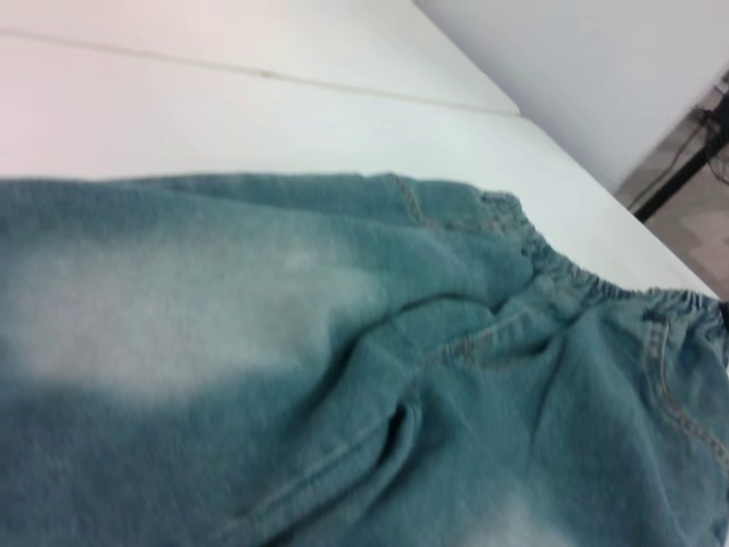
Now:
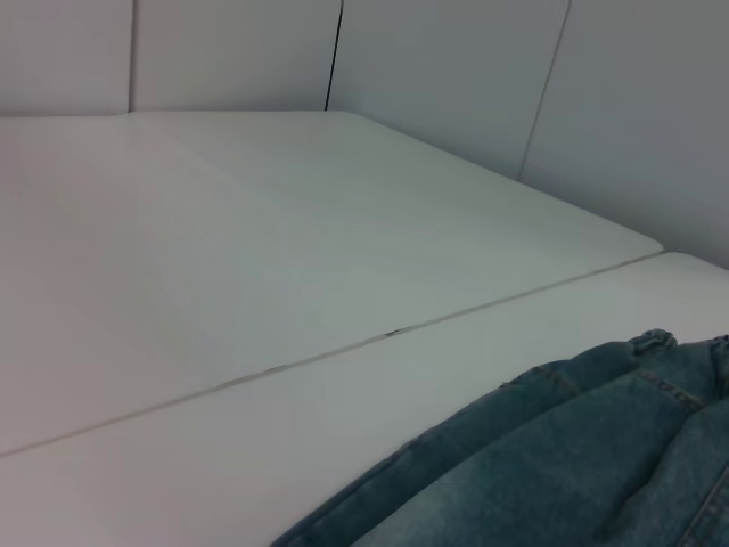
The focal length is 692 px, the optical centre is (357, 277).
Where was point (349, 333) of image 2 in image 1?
[227, 59]
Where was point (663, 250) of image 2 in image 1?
[516, 112]
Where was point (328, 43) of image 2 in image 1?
out of view
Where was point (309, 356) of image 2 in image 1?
[186, 60]
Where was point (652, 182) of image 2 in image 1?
[530, 52]
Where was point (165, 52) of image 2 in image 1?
out of view
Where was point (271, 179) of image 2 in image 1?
out of view
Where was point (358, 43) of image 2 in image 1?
out of view
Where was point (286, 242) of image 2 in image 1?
out of view
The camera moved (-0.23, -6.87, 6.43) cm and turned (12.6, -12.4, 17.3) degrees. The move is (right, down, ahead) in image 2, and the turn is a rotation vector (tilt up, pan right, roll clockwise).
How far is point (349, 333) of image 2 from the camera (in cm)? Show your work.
Same point in image 1: (227, 59)
Lens distortion: small
With the camera's turn undone = (227, 59) rotated by (-12.6, 12.4, -17.3) degrees = (346, 242)
Disparity in y = 242 - 333 = -91 px
Pixels from centre = 242 - 277 = -35 px
Depth = (focal length · move down - pixels from centre · move ahead) / disparity = (692 · (-6.87) - (-35) · 6.43) / (-91) = (-4754.04 - (-225.05)) / (-91) = -4528.99 / (-91) = 49.8 cm
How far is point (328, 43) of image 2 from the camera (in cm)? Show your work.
Same point in image 1: out of view, so can't triangulate
Estimated depth ≈ 117.8 cm
